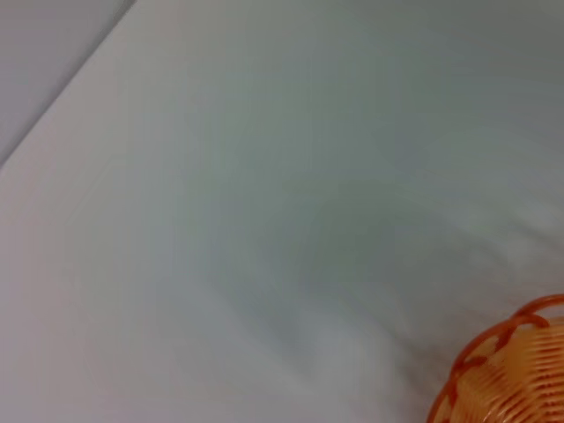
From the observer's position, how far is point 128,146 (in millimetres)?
288

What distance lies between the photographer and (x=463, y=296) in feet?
0.798

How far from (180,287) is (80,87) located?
0.128 meters

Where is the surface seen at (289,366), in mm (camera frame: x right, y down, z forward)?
(6, 70, 248)

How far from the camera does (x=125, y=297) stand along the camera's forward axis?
268mm

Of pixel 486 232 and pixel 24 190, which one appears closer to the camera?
pixel 486 232

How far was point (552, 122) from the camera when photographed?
255mm

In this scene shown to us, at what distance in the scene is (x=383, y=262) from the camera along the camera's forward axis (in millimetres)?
252

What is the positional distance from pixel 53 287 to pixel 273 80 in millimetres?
156

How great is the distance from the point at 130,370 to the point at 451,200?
0.173 metres

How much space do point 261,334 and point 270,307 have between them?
1.3 centimetres

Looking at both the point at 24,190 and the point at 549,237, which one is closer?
the point at 549,237

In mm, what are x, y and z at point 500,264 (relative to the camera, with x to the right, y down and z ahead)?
(101, 23, 243)

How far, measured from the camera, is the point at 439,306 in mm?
244

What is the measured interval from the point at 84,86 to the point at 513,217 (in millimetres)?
233

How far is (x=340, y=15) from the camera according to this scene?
0.286 m

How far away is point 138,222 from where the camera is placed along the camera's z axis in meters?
0.276

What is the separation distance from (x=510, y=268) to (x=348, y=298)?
73 millimetres

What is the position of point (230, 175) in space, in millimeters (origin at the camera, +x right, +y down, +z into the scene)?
(-23, -20, 275)

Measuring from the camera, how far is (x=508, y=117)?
259 mm
